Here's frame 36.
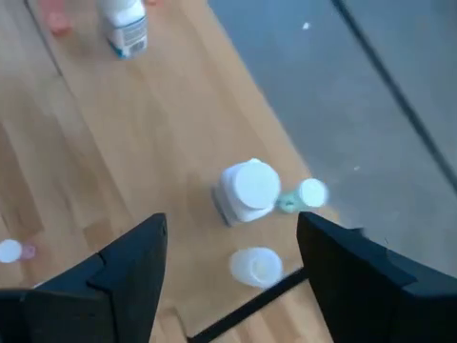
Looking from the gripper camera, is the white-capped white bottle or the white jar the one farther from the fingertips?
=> The white-capped white bottle
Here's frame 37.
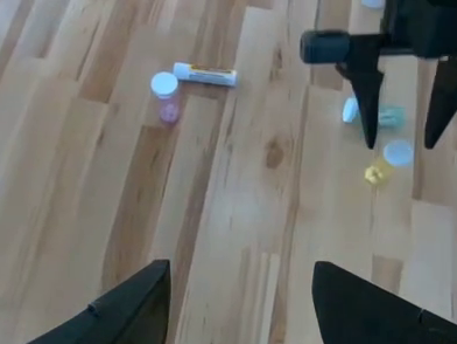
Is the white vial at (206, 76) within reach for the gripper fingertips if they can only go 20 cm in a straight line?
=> No
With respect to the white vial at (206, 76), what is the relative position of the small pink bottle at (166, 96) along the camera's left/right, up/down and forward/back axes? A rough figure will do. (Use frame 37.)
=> 4 cm left; 4 cm down; 6 cm back
